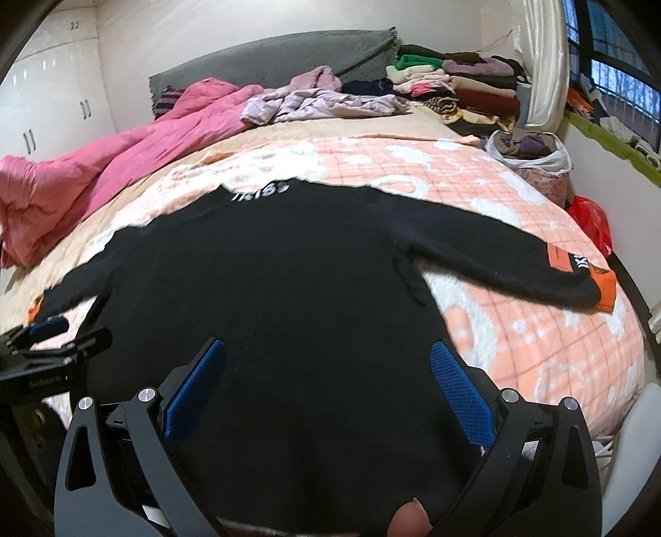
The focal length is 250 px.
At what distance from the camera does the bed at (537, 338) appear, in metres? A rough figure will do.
I'd estimate 0.18 m.
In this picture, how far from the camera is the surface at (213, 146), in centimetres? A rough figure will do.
It's about 79 cm away.
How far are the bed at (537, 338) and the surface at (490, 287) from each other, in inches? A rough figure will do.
3 in or so.
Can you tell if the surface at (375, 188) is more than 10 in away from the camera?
Yes
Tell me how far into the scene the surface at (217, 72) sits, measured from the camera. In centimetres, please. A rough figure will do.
It's about 144 cm away.
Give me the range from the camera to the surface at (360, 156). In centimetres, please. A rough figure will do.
The camera is 52 cm from the surface at (360, 156).
